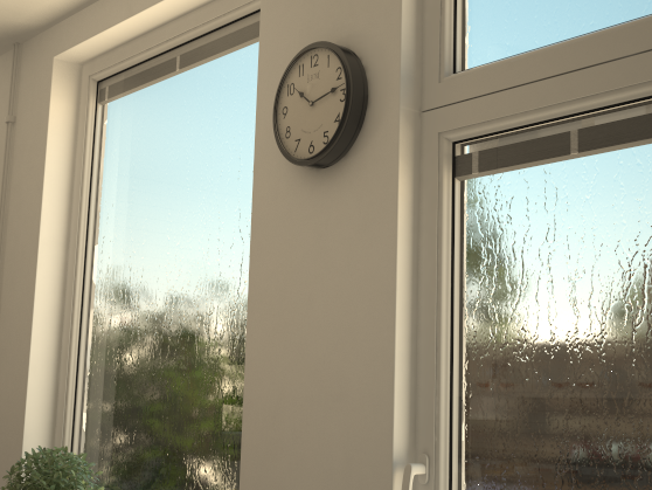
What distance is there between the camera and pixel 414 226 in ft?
9.19

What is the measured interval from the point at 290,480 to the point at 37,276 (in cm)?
194

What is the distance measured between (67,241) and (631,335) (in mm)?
2915

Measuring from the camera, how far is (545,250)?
251 cm

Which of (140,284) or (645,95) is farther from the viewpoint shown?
(140,284)

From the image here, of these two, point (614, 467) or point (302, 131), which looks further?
point (302, 131)

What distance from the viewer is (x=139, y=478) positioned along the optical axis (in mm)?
3953

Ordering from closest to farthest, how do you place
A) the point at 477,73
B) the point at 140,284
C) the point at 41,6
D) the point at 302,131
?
the point at 477,73 → the point at 302,131 → the point at 140,284 → the point at 41,6

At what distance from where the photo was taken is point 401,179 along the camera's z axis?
2.79 meters

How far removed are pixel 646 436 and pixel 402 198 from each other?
92 cm

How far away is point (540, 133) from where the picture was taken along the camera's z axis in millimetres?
2569

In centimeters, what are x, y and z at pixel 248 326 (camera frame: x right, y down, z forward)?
(-24, 25, 323)

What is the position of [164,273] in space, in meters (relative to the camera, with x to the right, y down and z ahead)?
(-0.62, 0.11, 4.00)

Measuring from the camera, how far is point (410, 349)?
2.75m

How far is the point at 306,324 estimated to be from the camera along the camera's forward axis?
301cm

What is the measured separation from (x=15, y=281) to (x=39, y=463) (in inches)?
38.2

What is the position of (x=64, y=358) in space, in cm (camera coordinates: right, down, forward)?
(-111, 48, 447)

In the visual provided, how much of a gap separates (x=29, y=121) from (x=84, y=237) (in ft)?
2.08

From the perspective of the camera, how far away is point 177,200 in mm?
3995

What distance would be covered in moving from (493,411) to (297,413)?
0.65 metres

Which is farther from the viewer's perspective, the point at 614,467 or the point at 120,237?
the point at 120,237

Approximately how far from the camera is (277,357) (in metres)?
3.10

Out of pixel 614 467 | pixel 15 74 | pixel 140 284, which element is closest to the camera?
pixel 614 467
